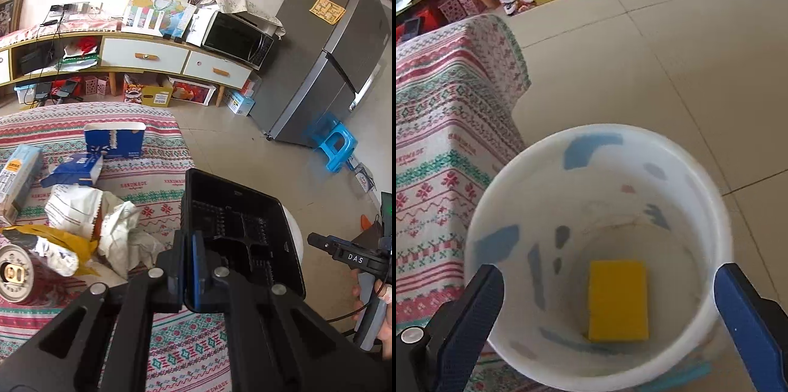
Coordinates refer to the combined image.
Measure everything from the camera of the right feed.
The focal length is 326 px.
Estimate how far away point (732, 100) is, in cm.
61.2
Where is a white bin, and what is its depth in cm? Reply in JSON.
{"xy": [602, 255], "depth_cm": 38.5}
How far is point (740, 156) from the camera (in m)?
0.552
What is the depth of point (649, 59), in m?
0.709
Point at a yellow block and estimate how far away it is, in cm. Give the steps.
Pixel: (619, 299)
Edges: (587, 301), (648, 301)
Size in pixels = 648 − 587 = 61 px
Actual size ≈ 6.5 cm
Depth = focal length × actual size / size in pixels = 326 × 6.5 / 61 = 34.7 cm
